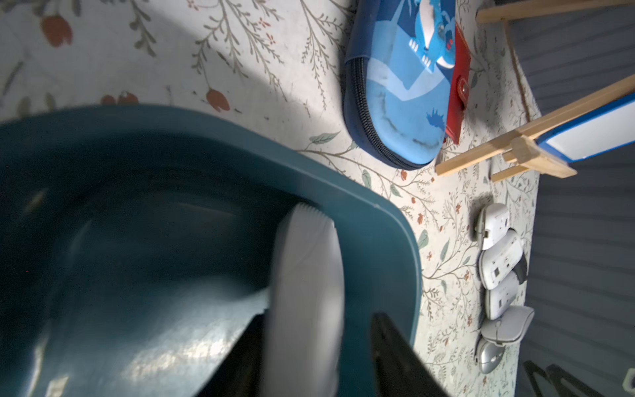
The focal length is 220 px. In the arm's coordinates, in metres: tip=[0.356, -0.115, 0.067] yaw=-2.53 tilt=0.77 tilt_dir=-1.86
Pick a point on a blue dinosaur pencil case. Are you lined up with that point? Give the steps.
Blue dinosaur pencil case: at (400, 61)
Spot straight below the gripper: (265, 284)
Error right in the picture ≈ 0.081 m
Error up in the picture ≈ 0.136 m
Picture right, in the arm's axes = (cos(yaw), sin(yaw)) = (cos(-2.53), sin(-2.53)) = (-0.819, -0.574)
Picture up, in the arm's axes = (-sin(yaw), cos(yaw)) = (0.574, -0.819)
Move = error right · picture right + error up · picture up = 0.081 · (-0.819, -0.574) + 0.136 · (0.574, -0.819) = (0.012, -0.158) m
Goal = tip + move = (0.356, -0.115) + (0.012, -0.158) = (0.368, -0.273) m
Distance to move = √(0.012² + (-0.158)²) = 0.158 m
Lined up (within 0.02 m)? 0.158 ≥ 0.02, so no
